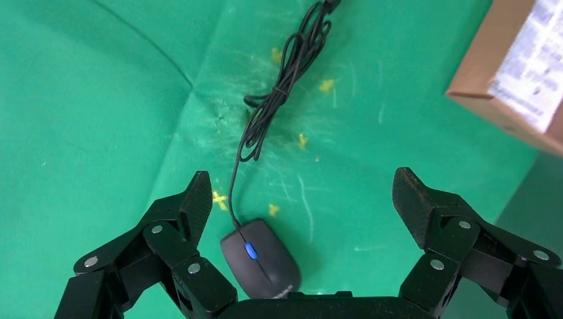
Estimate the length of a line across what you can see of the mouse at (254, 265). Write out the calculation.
True size ~ 6.1 cm
Edge pixels: (236, 278), (285, 246)
Apparent size = sqrt((285 - 236)**2 + (278 - 246)**2) = 59 px
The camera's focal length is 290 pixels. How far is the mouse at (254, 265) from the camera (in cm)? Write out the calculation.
Distance from the camera = focal length * true size / apparent size = 290 * 6.1 / 59 = 30.0 cm
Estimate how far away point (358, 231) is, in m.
0.350
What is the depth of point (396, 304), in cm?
6.7
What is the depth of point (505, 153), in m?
0.376
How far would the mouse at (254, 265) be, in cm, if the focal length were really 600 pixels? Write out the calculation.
Distance from the camera = focal length * true size / apparent size = 600 * 6.1 / 59 = 62.0 cm
